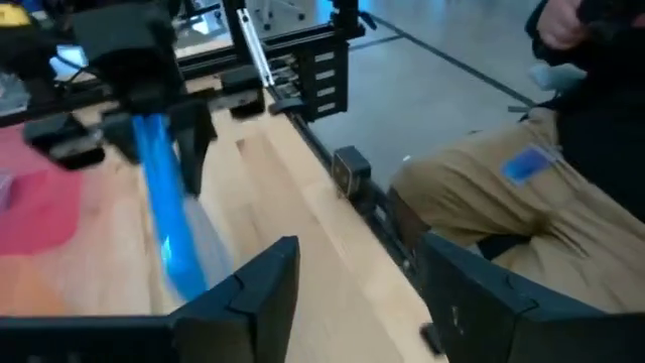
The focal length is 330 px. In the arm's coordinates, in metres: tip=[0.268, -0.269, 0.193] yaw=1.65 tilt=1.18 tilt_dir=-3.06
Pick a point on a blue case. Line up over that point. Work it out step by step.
Blue case: pixel (165, 202)
Going straight down, the gripper lands: below the image
Error right in the image ≈ -0.120 m
Error up in the image ≈ 0.088 m
Image right, in the arm's axes = (cos(yaw), sin(yaw)) = (cos(1.65), sin(1.65)) = (-0.079, 0.997)
Image up, in the arm's axes = (-sin(yaw), cos(yaw)) = (-0.997, -0.079)
Move = error right × image right + error up × image up = -0.120 × (-0.079, 0.997) + 0.088 × (-0.997, -0.079) = (-0.078, -0.127) m
Goal = tip + move = (0.268, -0.269) + (-0.078, -0.127) = (0.190, -0.396) m
Length of the move = √((-0.078)² + (-0.127)²) = 0.149 m
Lined up before the move (within 0.02 m)? 0.149 ≥ 0.02, so no
